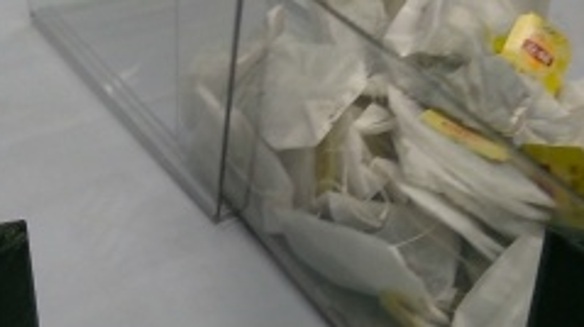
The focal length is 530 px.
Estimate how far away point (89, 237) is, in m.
0.20
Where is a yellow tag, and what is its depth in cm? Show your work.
Position in the image: (536, 47)
Endpoints: (512, 31), (566, 69)
Apparent span = √((566 − 512)² + (69 − 31)²) = 66 px
True span ≈ 2.7 cm
Depth = focal length × true span ÷ apparent span = 530 × 2.7 ÷ 66 = 21.7 cm
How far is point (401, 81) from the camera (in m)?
0.17
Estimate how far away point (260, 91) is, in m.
0.18
